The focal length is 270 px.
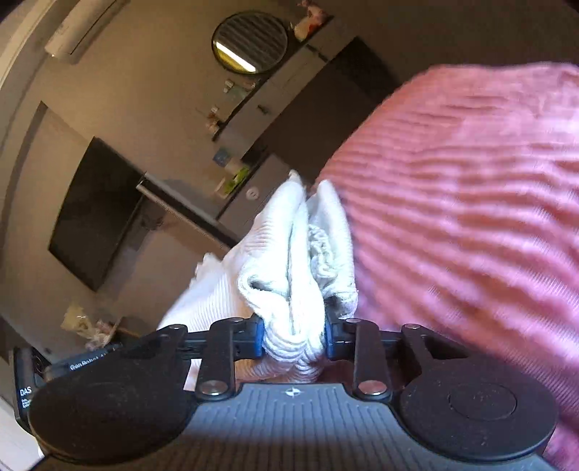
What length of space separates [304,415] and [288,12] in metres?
1.869

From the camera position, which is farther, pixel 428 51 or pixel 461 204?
pixel 428 51

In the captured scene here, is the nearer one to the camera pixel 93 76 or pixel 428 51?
pixel 428 51

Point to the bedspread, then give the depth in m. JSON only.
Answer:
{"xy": [470, 217], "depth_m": 0.116}

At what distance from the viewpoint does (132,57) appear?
116.5 centimetres

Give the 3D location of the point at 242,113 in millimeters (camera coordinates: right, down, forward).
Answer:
(-222, -571, 1076)

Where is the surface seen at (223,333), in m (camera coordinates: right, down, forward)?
(-0.023, 0.030, 0.084)

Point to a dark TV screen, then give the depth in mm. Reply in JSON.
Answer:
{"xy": [91, 214], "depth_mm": 1456}

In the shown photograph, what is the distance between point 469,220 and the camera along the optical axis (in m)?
0.116

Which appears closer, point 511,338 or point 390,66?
point 511,338

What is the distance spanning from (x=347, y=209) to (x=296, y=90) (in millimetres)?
1077

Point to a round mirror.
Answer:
[250,42]

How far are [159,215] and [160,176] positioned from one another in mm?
278

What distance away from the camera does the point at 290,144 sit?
153.9cm

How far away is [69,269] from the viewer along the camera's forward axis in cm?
153.6

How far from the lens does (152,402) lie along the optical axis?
4.6 centimetres

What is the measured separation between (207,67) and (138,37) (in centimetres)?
58.6

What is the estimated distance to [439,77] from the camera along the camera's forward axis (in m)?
0.220

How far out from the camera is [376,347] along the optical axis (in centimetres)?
7.4

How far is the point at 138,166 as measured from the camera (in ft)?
4.655
